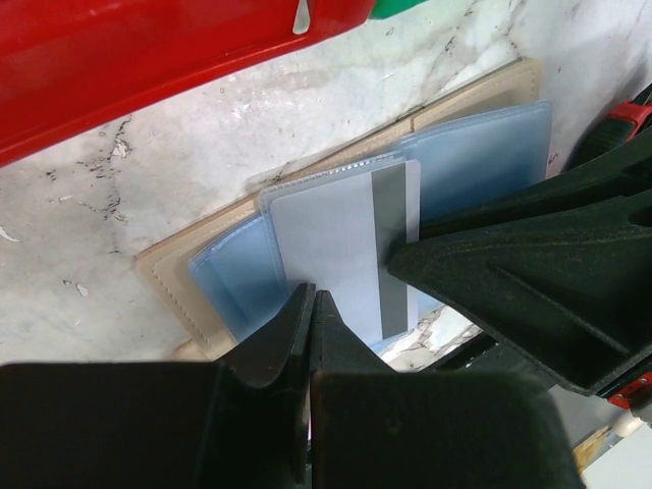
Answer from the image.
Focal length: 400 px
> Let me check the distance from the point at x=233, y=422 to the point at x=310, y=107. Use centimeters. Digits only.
10.0
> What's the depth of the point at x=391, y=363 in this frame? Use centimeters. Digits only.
22.0
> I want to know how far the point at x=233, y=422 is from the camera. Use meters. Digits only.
0.043
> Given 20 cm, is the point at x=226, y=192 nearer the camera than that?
Yep
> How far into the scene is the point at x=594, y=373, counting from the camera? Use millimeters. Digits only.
131
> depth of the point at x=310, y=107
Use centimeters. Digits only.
12.2
